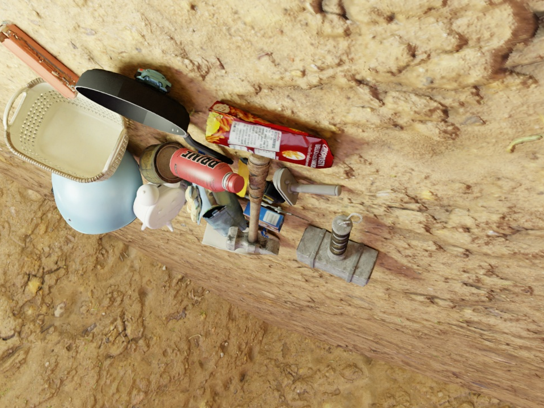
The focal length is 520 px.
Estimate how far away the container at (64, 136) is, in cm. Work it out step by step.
Edge pixels: (5, 106), (122, 158)
Actual size ≈ 27.1 cm
Size in pixels = √((122 - 5)² + (158 - 106)²) = 128 px
Depth = focal length · actual size / size in pixels = 520 · 27.1 / 128 = 110.1 cm
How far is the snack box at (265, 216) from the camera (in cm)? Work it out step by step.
Edge pixels: (244, 208), (282, 224)
Actual size ≈ 9.7 cm
Size in pixels = √((282 - 244)² + (224 - 208)²) = 41 px
Depth = focal length · actual size / size in pixels = 520 · 9.7 / 41 = 123.0 cm
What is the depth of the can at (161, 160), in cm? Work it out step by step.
Edge pixels: (142, 175), (183, 146)
Actual size ≈ 10.9 cm
Size in pixels = √((183 - 142)² + (175 - 146)²) = 50 px
Depth = focal length · actual size / size in pixels = 520 · 10.9 / 50 = 113.4 cm
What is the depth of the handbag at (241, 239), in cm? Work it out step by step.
Edge pixels: (203, 236), (279, 246)
Actual size ≈ 21.9 cm
Size in pixels = √((279 - 203)² + (246 - 236)²) = 77 px
Depth = focal length · actual size / size in pixels = 520 · 21.9 / 77 = 147.9 cm
